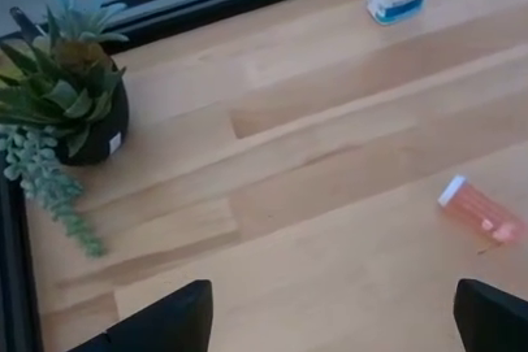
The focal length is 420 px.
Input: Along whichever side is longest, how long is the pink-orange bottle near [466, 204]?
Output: roughly 3 in
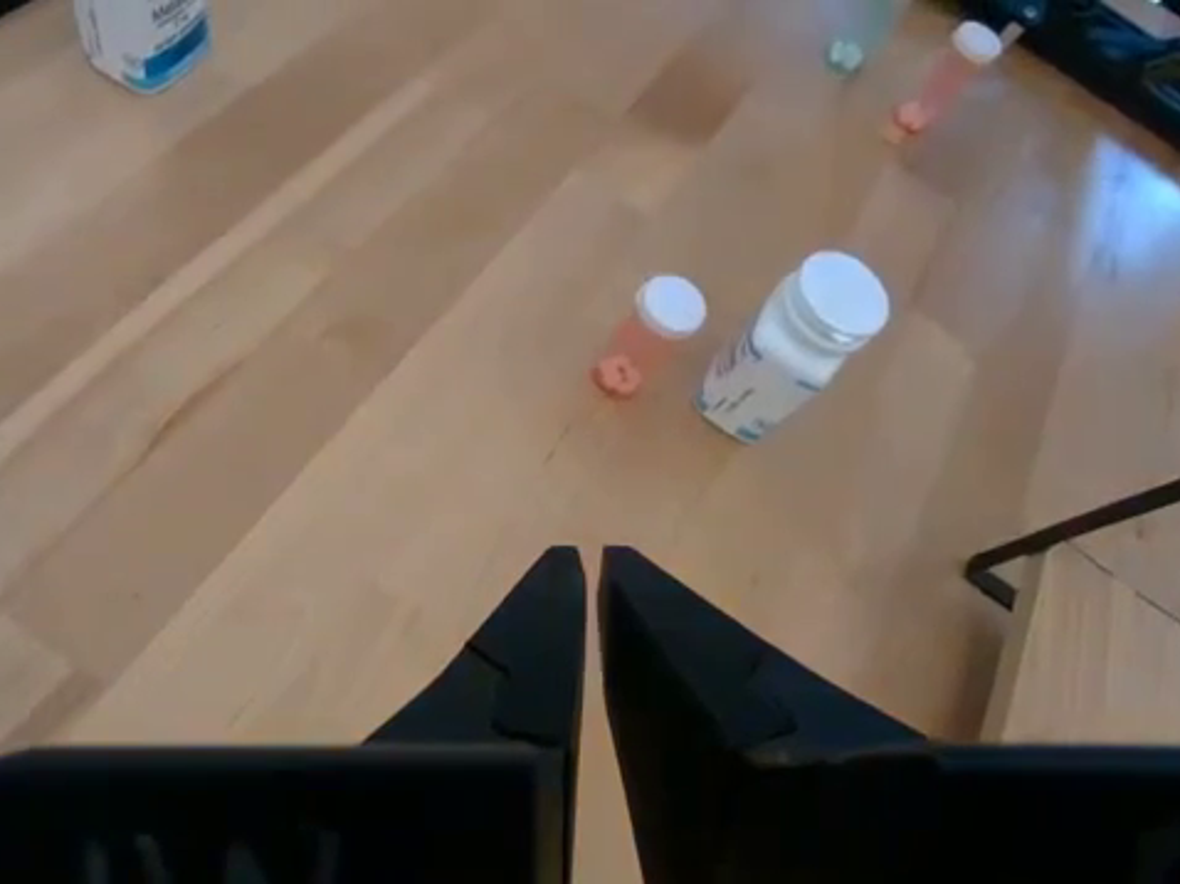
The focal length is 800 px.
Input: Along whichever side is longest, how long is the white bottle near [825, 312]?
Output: roughly 4 in
